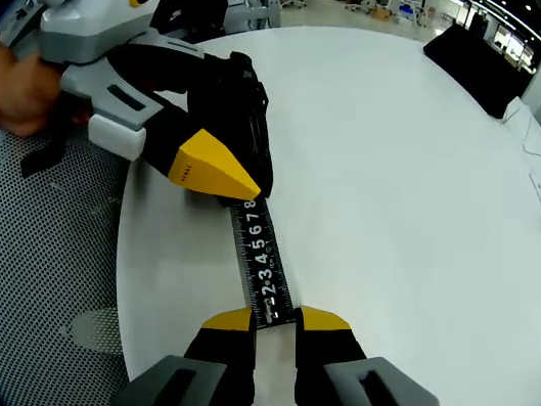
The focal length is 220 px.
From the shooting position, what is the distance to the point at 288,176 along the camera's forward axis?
173mm

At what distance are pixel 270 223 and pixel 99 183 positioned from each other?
0.617 ft

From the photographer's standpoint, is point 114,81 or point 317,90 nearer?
point 114,81

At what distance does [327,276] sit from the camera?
13.6cm

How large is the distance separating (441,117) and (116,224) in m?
0.407

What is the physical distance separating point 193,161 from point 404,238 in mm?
155

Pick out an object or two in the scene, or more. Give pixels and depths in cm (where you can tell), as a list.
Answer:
- blade (259,253): 12.1 cm
- mesh chair (40,249)

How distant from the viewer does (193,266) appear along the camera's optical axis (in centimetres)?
14.4

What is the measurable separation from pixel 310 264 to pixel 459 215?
154 mm

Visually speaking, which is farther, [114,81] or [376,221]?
[376,221]

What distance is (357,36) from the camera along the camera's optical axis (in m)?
0.325

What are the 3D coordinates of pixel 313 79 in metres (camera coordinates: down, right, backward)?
(-0.155, 0.053, -0.236)

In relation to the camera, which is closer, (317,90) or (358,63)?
(317,90)

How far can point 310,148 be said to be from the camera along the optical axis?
0.604 ft

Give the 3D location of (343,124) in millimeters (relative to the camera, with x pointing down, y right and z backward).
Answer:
(-78, 72, -197)

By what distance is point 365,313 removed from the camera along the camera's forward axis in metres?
0.122

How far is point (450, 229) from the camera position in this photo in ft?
0.464

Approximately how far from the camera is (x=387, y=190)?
0.530 ft
